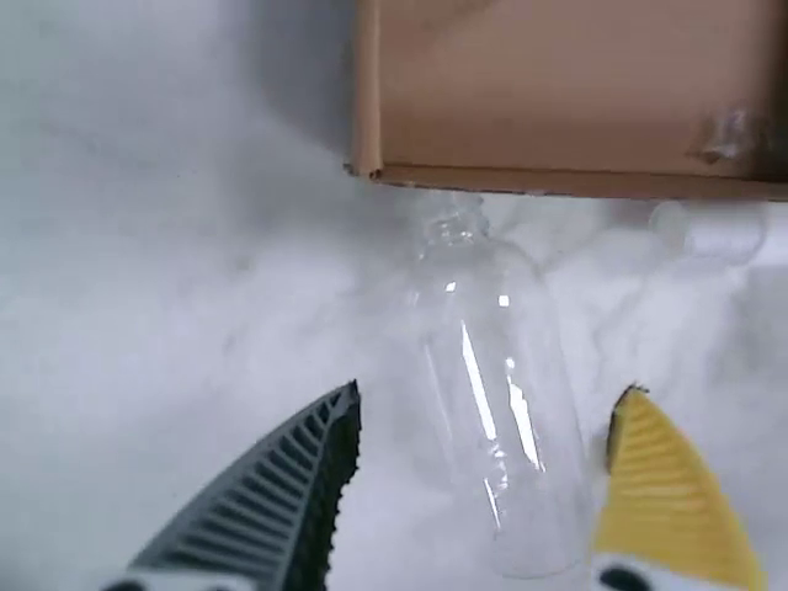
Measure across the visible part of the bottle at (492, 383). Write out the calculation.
Physical size ~ 4.4 cm
Edges: (436, 395), (564, 369)
Size in the image = sqrt((564 - 436)**2 + (395 - 369)**2) = 131 px
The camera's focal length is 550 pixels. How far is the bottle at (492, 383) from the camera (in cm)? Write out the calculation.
Depth = focal length * physical size / size in the image = 550 * 4.4 / 131 = 18.5 cm
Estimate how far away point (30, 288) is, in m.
0.169
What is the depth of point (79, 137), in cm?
15.9
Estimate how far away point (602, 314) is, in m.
0.183
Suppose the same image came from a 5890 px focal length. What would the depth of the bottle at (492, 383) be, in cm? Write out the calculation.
Depth = focal length * physical size / size in the image = 5890 * 4.4 / 131 = 197.8 cm
